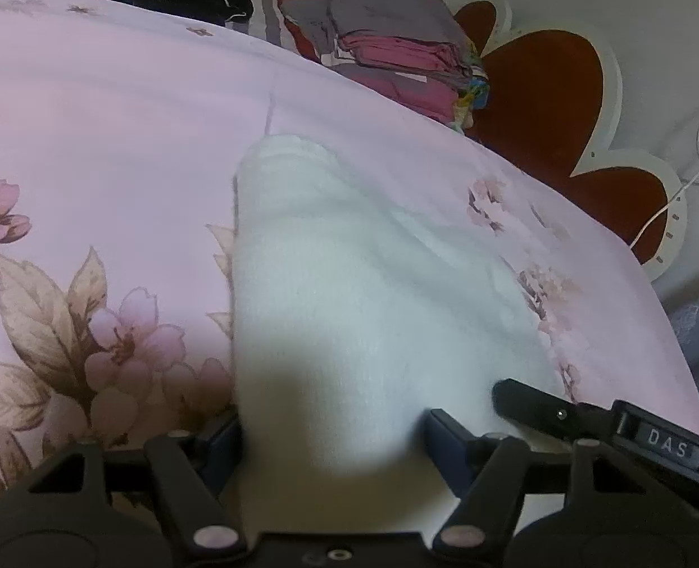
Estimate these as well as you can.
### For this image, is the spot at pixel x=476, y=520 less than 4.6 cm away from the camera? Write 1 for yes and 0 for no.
0

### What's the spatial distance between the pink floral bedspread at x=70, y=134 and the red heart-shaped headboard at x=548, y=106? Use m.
1.351 m.

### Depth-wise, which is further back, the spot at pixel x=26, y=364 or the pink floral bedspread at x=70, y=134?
The pink floral bedspread at x=70, y=134.

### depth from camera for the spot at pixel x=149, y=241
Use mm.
158 mm.

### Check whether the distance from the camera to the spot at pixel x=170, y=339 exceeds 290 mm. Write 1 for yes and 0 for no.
0

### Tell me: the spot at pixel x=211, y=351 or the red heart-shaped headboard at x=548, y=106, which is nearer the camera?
The spot at pixel x=211, y=351.

